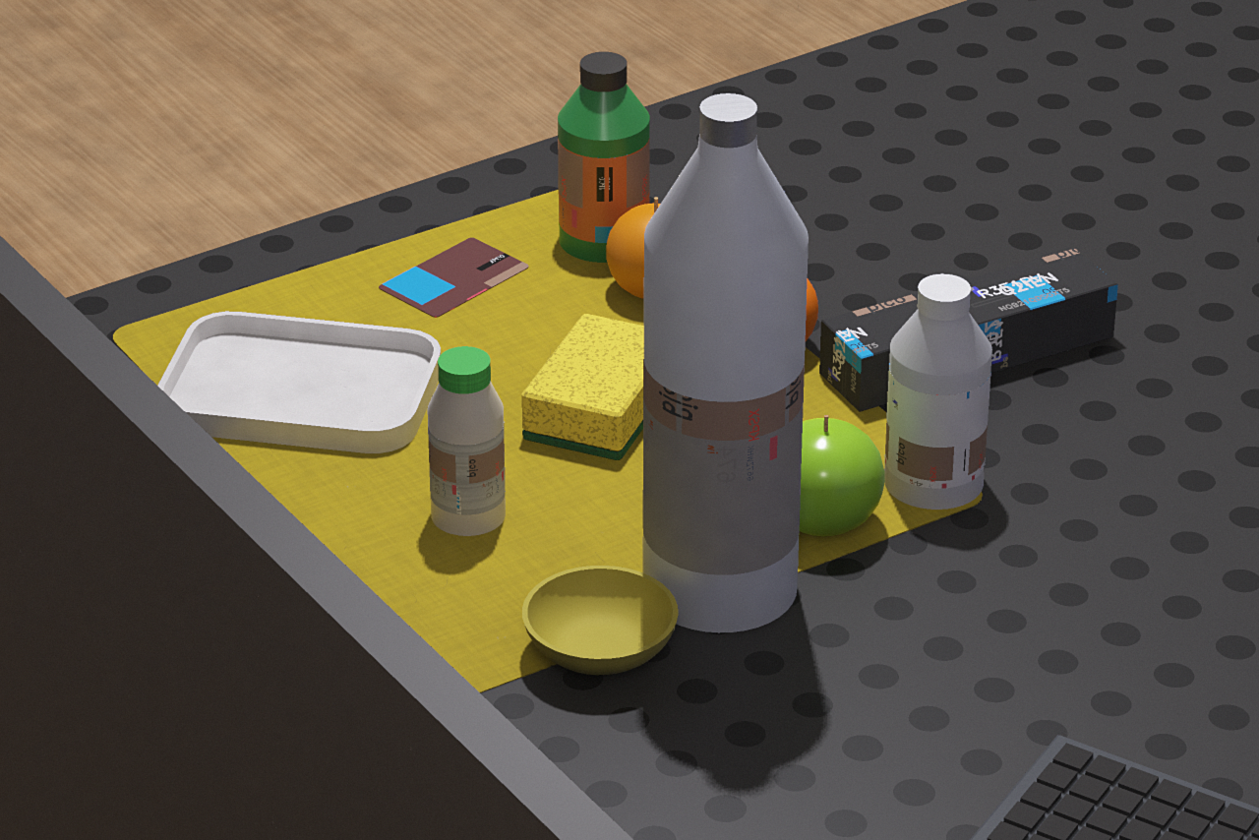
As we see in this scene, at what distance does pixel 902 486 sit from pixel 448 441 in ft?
0.89

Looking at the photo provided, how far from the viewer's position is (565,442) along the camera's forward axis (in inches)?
88.96

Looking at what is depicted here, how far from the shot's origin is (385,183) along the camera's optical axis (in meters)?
3.84

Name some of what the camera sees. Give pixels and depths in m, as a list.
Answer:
- tray (304,381): 2.319 m
- sponge (589,390): 2.254 m

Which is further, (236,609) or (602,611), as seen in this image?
(602,611)

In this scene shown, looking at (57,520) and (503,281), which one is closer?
(57,520)

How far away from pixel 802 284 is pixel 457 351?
9.38 inches

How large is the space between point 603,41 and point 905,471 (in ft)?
6.39

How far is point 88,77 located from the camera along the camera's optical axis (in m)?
4.03

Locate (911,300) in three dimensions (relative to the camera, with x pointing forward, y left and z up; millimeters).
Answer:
(2328, -174, 74)

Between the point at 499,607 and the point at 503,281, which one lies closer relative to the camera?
the point at 499,607

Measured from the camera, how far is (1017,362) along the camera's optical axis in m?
2.34

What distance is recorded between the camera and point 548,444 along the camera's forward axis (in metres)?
2.27

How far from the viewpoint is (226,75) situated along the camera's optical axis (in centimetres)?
403.0

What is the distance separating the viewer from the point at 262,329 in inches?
92.92

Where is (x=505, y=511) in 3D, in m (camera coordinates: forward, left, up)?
(2.202, 0.073, -0.054)

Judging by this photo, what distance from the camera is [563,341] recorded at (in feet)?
7.54

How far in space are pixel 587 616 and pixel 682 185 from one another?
26.9 cm
